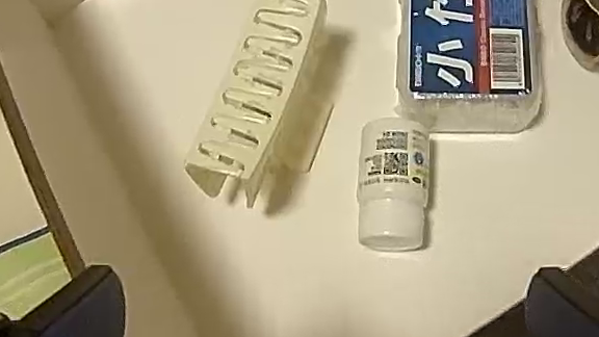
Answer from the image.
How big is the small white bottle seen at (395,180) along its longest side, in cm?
~5.1 cm

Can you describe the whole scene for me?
Several items are spread out on a white surface with a raised edge on the left. A pale slotted plastic piece lies near the top middle, with a white bottle and a clear package with a blue and red label to its right. Dark gripper tips show at the lower left and lower right.

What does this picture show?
A robot gripper is over a white surface holding a small white bottle, a slotted pale plastic piece and a clear package with a blue and red label.

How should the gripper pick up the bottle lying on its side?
Gently, across its sides.

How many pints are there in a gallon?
There are 8 pints in a gallon.

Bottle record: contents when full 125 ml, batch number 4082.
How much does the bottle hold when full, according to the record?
The bottle holds 125 ml when full.

